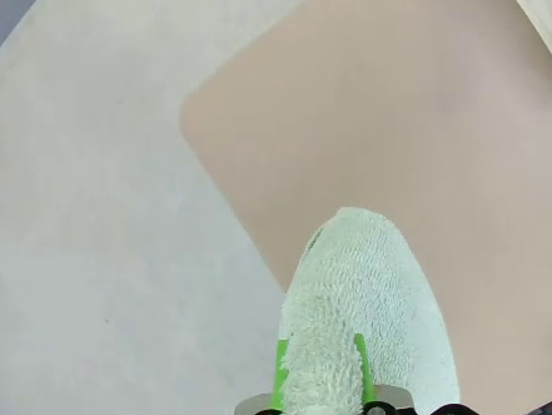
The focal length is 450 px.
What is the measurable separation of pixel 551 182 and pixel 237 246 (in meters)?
1.131

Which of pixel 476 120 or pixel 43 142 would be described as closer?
pixel 476 120

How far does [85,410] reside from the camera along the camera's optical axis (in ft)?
5.995

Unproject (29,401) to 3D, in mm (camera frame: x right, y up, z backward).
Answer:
(-1241, -955, -1899)

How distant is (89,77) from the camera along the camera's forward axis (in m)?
1.473

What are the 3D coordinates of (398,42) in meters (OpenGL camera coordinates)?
(0.137, 0.186, -0.475)

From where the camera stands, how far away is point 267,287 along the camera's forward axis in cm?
150.5

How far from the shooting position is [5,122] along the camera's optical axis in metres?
1.588

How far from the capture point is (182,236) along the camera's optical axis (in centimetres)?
153.3

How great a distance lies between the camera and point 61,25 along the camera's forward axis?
1454 millimetres

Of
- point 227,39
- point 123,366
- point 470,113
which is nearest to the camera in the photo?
point 470,113

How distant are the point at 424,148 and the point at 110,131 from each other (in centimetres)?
126.7

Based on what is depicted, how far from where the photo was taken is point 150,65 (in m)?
1.424

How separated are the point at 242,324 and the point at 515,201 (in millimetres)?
1217

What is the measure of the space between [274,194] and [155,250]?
3.725 ft

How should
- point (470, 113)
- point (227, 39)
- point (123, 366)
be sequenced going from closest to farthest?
point (470, 113) → point (227, 39) → point (123, 366)

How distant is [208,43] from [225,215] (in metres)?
0.562

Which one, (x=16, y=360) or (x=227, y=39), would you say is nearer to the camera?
(x=227, y=39)

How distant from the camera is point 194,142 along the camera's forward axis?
528 mm

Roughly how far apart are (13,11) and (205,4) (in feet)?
2.785

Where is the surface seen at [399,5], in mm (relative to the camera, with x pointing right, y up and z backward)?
(139, 228, -466)

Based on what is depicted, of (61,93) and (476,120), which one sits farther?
(61,93)

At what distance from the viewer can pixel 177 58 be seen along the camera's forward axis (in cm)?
140.7
